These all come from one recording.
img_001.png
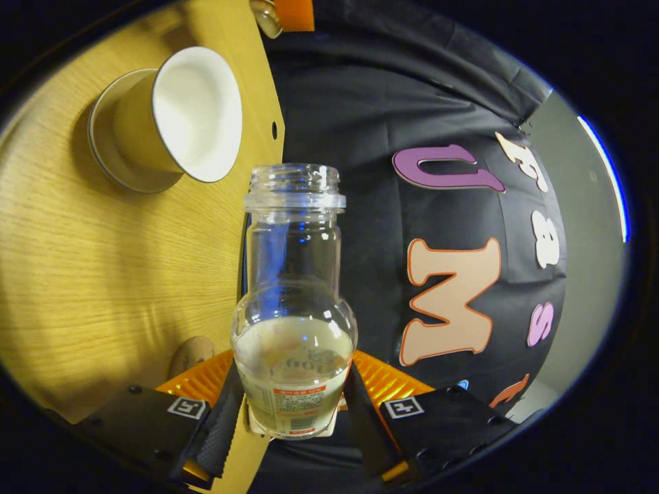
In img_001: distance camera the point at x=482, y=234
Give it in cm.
~53.2 cm.

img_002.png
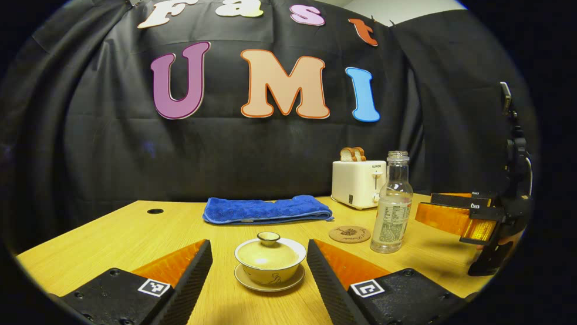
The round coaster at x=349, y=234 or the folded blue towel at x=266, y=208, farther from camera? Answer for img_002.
The folded blue towel.

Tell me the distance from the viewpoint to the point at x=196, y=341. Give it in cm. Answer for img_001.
~15.8 cm.

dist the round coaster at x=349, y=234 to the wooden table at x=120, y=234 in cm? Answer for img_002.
~51.0 cm.

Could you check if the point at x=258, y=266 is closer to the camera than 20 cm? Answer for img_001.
Yes.

